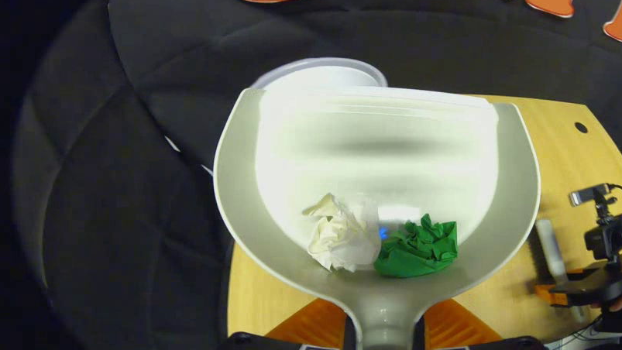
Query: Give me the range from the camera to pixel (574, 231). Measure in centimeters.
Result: Approximately 30 centimetres.
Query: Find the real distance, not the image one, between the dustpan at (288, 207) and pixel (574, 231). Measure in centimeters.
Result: About 61 centimetres apart.
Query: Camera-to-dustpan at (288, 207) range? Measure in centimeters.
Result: Close to 16 centimetres.
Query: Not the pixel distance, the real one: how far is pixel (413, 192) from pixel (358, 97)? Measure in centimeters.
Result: Straight line: 8 centimetres.
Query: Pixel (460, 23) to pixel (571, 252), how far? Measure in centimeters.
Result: Close to 65 centimetres.
